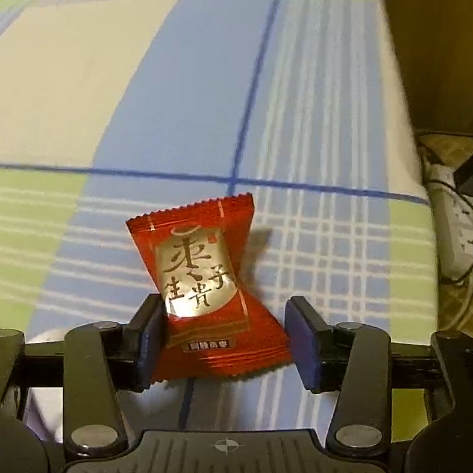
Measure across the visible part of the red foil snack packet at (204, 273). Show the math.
Actual span ≈ 5.8 cm
Edges: (192, 204), (223, 375)
Span in pixels = √((223 - 192)² + (375 - 204)²) = 174 px
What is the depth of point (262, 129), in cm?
22.8
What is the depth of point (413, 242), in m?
0.18
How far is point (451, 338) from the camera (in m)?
0.08
